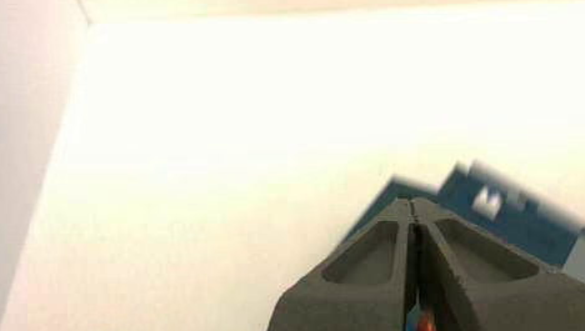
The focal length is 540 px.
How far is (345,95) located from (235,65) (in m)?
0.14

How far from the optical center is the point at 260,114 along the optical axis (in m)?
0.61

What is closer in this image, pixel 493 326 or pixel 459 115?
pixel 493 326

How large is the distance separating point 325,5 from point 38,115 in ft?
1.09

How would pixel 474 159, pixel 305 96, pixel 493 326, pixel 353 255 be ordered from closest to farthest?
pixel 493 326 < pixel 353 255 < pixel 474 159 < pixel 305 96

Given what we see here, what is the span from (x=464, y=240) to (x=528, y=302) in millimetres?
28

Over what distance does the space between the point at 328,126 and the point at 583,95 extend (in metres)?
0.29

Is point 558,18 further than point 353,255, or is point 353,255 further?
point 558,18

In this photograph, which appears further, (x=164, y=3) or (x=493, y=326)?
(x=164, y=3)

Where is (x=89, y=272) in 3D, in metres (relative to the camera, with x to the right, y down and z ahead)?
(-0.177, 0.095, 0.523)

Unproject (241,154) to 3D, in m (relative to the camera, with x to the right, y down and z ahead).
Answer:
(-0.050, -0.013, 0.579)

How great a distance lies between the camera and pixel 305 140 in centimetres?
58.0

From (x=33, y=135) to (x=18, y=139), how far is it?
0.084 feet

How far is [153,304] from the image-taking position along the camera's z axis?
500 mm

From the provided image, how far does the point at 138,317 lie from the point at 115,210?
11.4 cm

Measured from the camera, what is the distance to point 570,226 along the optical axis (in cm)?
39.9

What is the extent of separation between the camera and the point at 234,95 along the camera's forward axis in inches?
24.61

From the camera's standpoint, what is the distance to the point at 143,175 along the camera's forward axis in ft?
1.89

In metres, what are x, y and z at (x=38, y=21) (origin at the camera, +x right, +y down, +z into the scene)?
(-0.250, -0.145, 0.571)

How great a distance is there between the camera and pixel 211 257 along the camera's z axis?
0.52 metres

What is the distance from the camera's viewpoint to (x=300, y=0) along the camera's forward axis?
2.124ft

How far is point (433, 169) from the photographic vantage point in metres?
0.54

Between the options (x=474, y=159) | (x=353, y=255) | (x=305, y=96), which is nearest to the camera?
(x=353, y=255)
